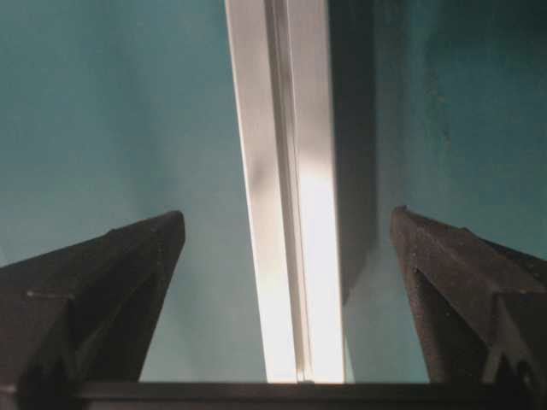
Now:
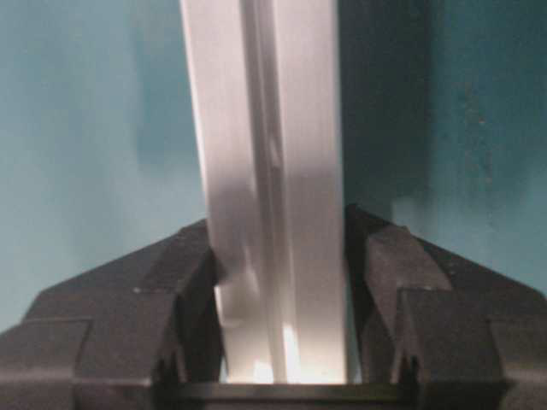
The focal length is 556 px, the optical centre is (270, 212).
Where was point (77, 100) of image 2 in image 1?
[134, 86]
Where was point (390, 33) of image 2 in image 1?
[371, 34]
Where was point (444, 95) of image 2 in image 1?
[413, 79]
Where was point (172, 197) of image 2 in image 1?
[207, 160]
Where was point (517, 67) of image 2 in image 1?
[467, 57]
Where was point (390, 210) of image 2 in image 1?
[373, 167]
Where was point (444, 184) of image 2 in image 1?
[414, 147]
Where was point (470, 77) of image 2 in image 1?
[432, 65]
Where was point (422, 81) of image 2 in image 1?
[396, 69]
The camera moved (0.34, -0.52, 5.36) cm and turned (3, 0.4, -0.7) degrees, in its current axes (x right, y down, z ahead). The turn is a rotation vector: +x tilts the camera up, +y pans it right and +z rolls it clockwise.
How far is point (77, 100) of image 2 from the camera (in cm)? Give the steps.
In image 1: (134, 86)
Lens distortion: small
Without the rotation = (134, 86) rotated by (-3, -0.4, 0.7) degrees = (133, 114)
Shift in x = 133 − 77 = 56 px
Pixels from centre = 133 − 270 = -137 px
Depth = (focal length × move right − pixels from centre × move ahead) ÷ shift = (556 × 0.34 − (-137) × 5.36) ÷ 56 = (189.04 − (-734.32)) ÷ 56 = 923.36 ÷ 56 = 16.5 cm
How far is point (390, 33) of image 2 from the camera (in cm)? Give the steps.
In image 1: (371, 34)
Lens distortion: small
Without the rotation = (371, 34) rotated by (-3, -0.4, 0.7) degrees = (367, 67)
Shift in y = 67 − 33 = 34 px
Pixels from centre = 67 − 212 = -145 px
Depth = (focal length × move down − pixels from centre × move ahead) ÷ shift = (556 × (-0.52) − (-145) × 5.36) ÷ 34 = (-289.12 − (-777.2)) ÷ 34 = 488.08 ÷ 34 = 14.4 cm
